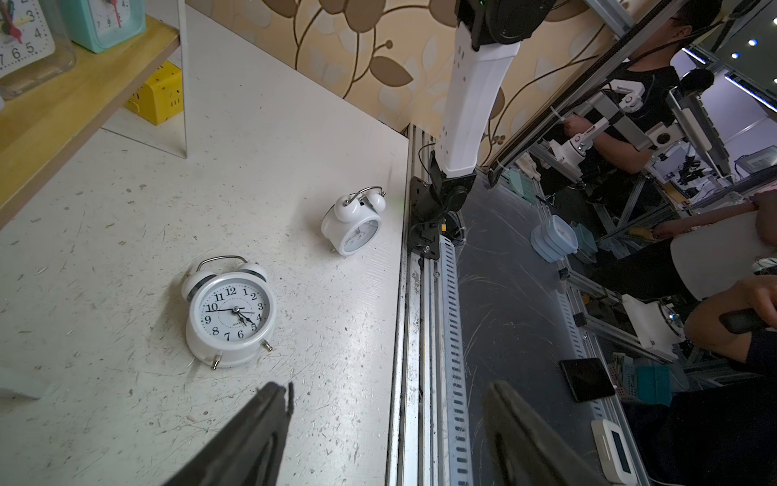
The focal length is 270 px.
Fingertips to the teal clock at <101, 22>, what's the distance?
=> 321mm.
